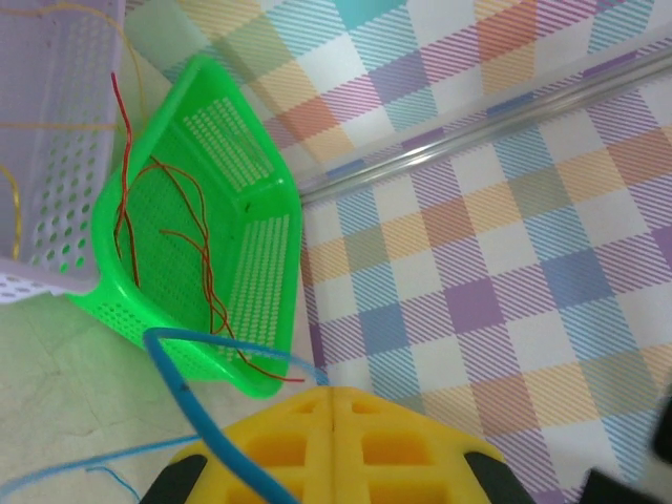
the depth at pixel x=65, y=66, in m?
Looks like 0.389 metres.
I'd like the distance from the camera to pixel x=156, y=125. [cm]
Estimated at 36.7 centimetres.
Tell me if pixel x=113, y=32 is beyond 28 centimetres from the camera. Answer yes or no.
yes
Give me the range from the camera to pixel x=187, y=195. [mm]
534 millimetres from the camera.
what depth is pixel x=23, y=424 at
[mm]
Roughly 285 millimetres.
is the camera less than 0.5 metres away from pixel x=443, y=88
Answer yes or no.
no
